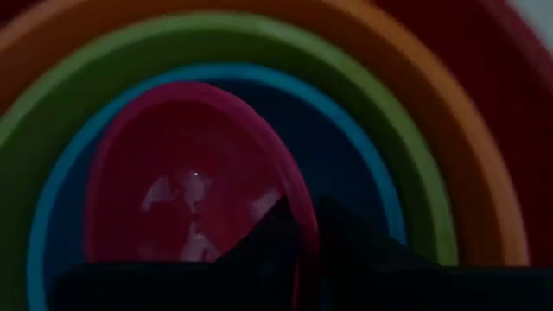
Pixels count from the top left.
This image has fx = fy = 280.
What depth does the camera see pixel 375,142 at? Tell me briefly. Roughly 120 millimetres.
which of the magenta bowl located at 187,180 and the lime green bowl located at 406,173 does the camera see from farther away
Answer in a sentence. It would be the magenta bowl.
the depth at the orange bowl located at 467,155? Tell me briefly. 93 millimetres from the camera.
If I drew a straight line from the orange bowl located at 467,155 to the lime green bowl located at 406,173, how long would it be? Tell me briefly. About 22 millimetres, straight-line.
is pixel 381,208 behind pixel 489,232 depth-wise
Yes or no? Yes.
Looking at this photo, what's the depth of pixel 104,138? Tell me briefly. Looks like 120 millimetres.
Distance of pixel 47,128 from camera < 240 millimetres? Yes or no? Yes.
